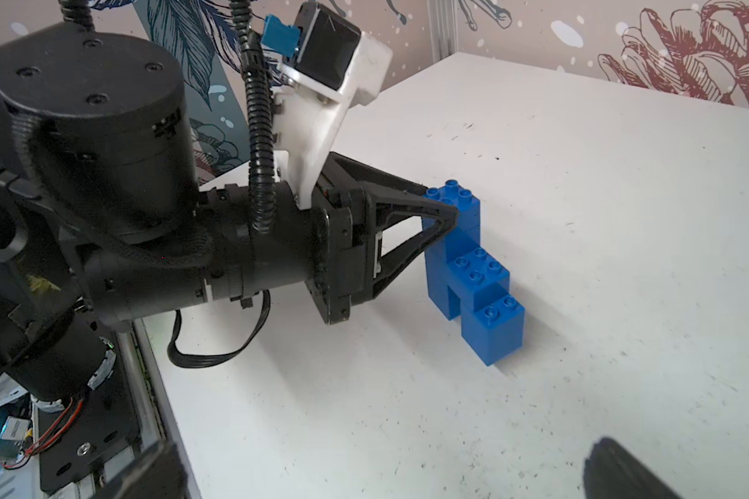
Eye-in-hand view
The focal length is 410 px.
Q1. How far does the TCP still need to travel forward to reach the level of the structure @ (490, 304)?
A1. 17.4 centimeters

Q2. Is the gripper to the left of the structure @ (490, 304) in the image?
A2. yes

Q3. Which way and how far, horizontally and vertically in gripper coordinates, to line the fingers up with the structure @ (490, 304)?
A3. 7.3 centimeters right and 8.7 centimeters down

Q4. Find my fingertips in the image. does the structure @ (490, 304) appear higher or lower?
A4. higher

